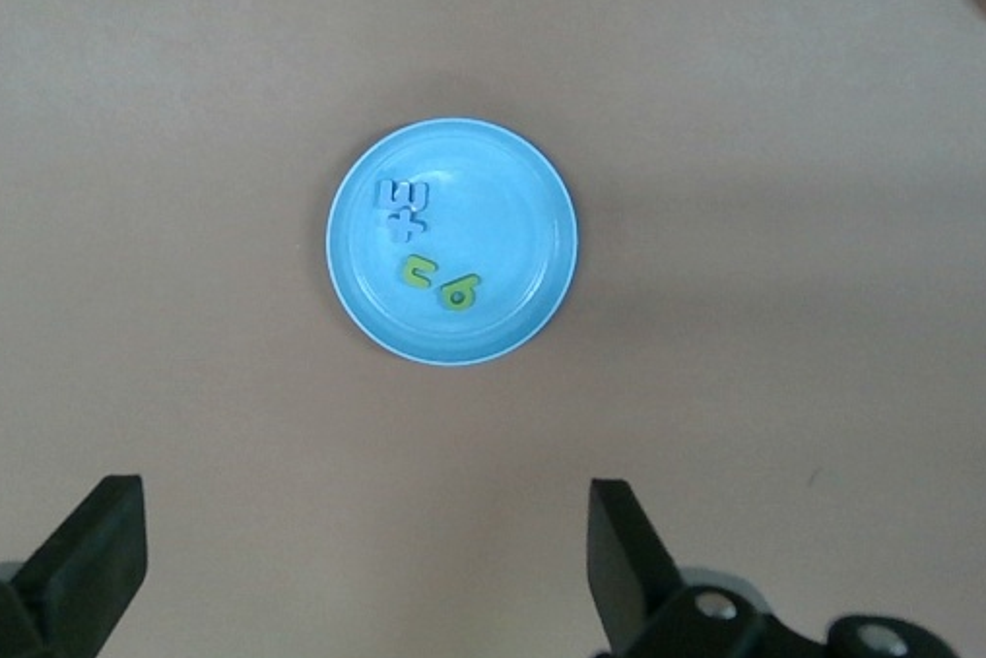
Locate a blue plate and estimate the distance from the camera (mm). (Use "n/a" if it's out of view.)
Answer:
(515,218), 618 mm
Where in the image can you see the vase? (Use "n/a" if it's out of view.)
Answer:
n/a
